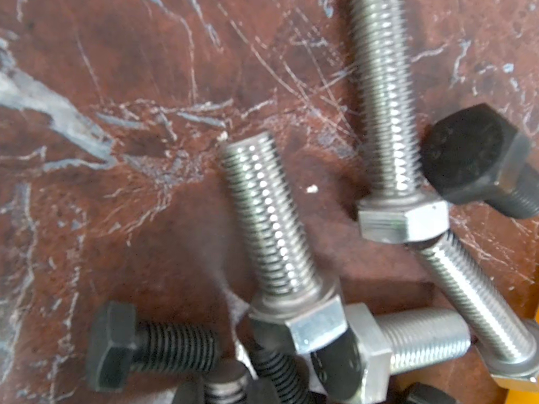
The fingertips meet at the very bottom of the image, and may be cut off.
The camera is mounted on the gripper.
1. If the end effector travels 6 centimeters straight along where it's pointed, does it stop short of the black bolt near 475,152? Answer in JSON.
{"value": false}
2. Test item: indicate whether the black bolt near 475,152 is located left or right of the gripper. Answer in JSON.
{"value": "right"}
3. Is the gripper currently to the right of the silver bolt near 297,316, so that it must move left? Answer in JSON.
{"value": false}
